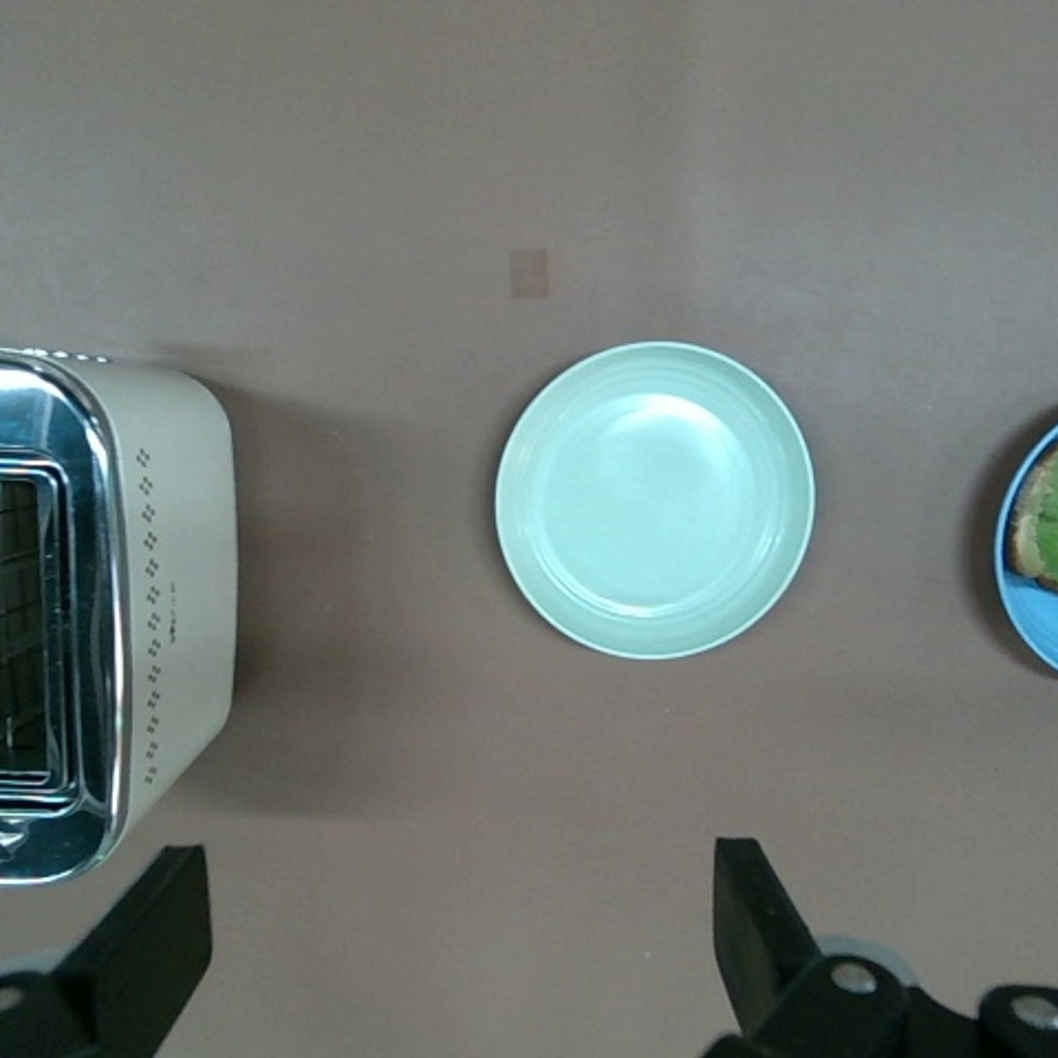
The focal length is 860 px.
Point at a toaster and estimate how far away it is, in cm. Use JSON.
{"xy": [65, 479], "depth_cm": 36.6}
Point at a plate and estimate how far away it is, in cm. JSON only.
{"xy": [653, 494], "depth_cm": 54.7}
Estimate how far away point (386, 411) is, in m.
0.545
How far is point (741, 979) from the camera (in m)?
0.131
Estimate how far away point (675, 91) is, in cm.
52.0
